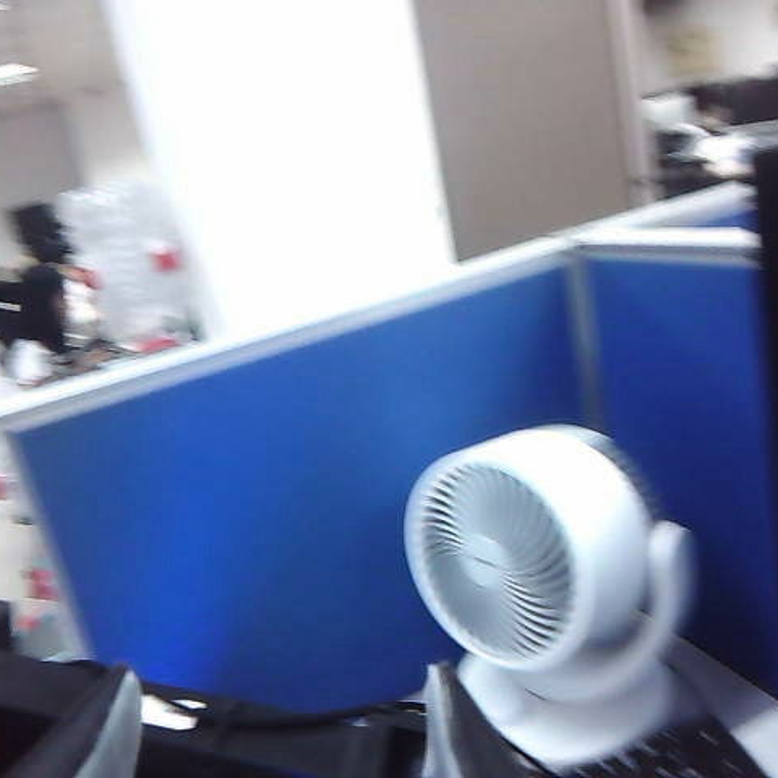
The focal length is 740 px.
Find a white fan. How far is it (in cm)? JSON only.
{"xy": [540, 550], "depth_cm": 63.9}
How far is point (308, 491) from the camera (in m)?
0.738
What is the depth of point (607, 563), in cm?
60.0
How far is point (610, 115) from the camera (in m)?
1.751
